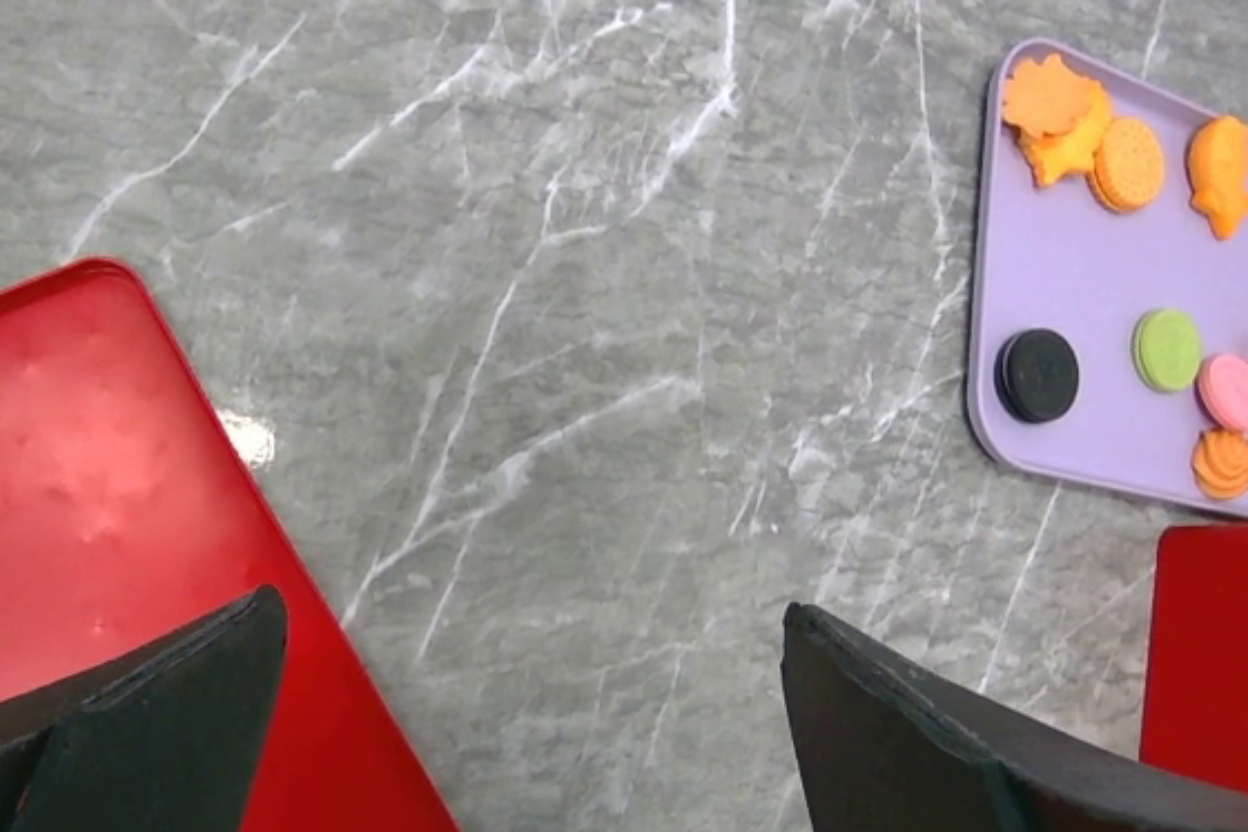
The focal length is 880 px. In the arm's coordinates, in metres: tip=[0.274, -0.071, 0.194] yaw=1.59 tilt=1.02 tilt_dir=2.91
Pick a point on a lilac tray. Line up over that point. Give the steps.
Lilac tray: at (1066, 264)
Spot straight below the gripper: (365, 604)
Offset right in the picture: about 0.350 m
Offset up in the picture: about 0.175 m
Picture right, in the arm's axes = (cos(yaw), sin(yaw)) = (cos(1.59), sin(1.59)) = (-0.019, 1.000)
Picture up, in the arm's axes = (-sin(yaw), cos(yaw)) = (-1.000, -0.019)
Move = offset right * picture right + offset up * picture up = 0.350 * (-0.019, 1.000) + 0.175 * (-1.000, -0.019) = (-0.182, 0.347) m
Goal = tip + move = (0.274, -0.071) + (-0.182, 0.347) = (0.092, 0.276) m
Length of the move = sqrt((-0.182)^2 + 0.347^2) = 0.392 m
Lined up before the move (within 0.02 m)? 0.392 >= 0.02, so no
